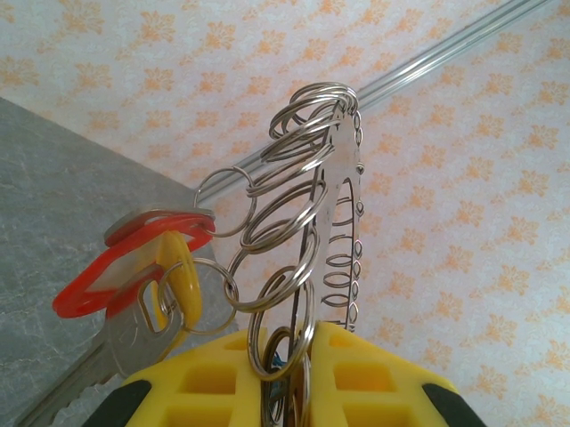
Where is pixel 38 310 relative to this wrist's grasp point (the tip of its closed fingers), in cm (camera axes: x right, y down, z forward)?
(-26.6, 7.1, 28.6)

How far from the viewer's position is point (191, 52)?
21.75 inches

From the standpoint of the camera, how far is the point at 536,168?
0.661m

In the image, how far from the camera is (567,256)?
61.5cm

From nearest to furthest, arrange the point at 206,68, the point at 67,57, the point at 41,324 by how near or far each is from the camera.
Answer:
1. the point at 41,324
2. the point at 67,57
3. the point at 206,68

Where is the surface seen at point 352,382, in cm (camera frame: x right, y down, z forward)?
(1.5, 3.5, 7.1)

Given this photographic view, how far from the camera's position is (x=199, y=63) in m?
0.576

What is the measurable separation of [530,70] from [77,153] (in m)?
0.865

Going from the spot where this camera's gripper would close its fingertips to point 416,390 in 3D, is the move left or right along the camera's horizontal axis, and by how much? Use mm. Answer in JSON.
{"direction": "right", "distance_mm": 23}

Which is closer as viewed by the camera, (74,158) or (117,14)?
(117,14)

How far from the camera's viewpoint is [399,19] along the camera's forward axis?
655 mm

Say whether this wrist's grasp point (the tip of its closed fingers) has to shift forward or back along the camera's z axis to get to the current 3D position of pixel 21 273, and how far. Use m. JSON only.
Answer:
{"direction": "forward", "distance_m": 0.289}

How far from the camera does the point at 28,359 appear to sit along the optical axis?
1.136 feet

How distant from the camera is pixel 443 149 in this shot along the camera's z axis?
2.410 ft

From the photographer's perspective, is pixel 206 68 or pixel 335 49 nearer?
pixel 206 68

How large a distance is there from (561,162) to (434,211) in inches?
9.39

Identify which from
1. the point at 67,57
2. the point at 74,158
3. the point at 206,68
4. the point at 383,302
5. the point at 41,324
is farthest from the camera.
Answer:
the point at 383,302

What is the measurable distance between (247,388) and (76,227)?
0.502 m

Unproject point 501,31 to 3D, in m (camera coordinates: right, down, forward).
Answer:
(0.473, -0.391, 0.741)

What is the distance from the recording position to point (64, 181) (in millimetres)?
503

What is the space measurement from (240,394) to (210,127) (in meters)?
0.712

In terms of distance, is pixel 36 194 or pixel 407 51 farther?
pixel 407 51

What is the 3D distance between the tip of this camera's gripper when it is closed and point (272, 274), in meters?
0.727

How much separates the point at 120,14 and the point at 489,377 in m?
0.826

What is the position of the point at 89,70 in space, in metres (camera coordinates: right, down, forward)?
(-0.281, -0.211, 0.510)

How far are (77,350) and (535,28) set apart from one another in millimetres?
984

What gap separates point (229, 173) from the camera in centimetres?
88.8
